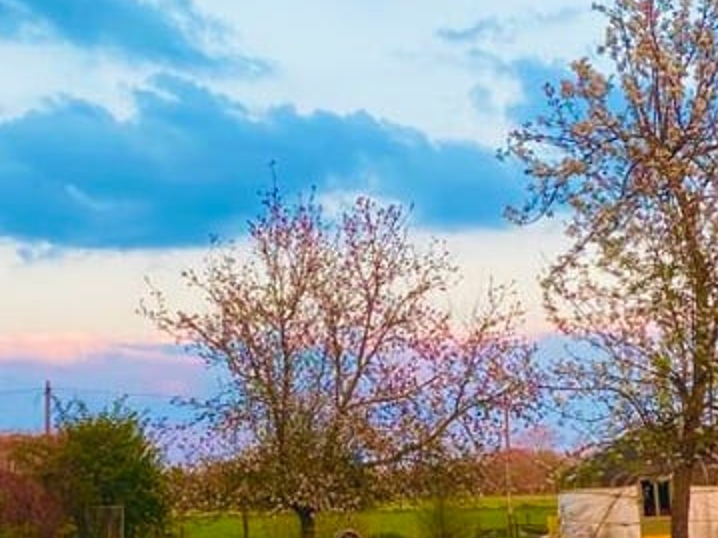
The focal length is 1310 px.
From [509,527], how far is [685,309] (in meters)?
32.9

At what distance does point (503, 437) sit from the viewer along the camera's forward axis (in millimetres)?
21481

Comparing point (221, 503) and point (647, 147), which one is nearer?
point (647, 147)

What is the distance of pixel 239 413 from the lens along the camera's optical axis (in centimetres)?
2063

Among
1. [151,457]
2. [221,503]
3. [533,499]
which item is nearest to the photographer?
[221,503]

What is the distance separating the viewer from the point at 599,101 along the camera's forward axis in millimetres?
12274

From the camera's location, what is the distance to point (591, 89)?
40.3 feet

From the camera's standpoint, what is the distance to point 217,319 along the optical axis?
21.1 meters

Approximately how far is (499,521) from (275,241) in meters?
30.9

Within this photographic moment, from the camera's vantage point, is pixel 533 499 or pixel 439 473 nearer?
pixel 439 473

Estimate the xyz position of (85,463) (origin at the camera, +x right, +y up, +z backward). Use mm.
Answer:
(-5707, -4038, -27055)

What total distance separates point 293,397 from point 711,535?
21.9m

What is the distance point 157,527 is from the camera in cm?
2869

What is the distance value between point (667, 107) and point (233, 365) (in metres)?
10.4

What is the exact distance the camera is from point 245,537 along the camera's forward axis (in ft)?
125

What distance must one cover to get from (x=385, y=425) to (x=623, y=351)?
367 inches

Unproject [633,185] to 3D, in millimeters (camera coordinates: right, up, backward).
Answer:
(2502, 762, -12145)

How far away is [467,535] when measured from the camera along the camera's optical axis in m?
41.0

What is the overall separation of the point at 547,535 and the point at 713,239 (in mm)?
30245

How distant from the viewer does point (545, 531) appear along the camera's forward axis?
143 ft

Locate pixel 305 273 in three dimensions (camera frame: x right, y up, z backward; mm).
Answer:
(-882, -70, -21403)

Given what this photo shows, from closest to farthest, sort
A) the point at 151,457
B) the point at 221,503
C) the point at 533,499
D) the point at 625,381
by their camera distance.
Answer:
the point at 625,381
the point at 221,503
the point at 151,457
the point at 533,499

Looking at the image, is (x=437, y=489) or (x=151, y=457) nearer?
(x=437, y=489)
